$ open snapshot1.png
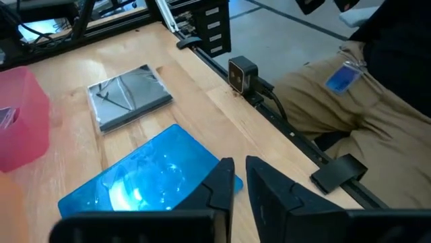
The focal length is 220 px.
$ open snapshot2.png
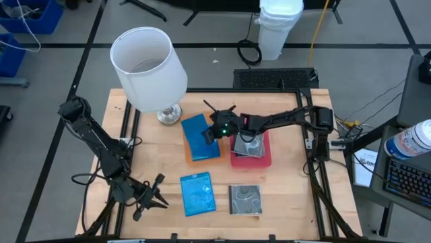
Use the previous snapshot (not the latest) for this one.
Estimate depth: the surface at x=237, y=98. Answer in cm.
35.5
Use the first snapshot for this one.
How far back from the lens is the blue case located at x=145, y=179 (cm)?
26.1
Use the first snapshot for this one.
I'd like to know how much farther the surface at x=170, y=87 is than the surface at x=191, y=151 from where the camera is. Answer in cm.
11.5
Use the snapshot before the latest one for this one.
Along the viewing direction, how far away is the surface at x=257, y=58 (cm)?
190.4
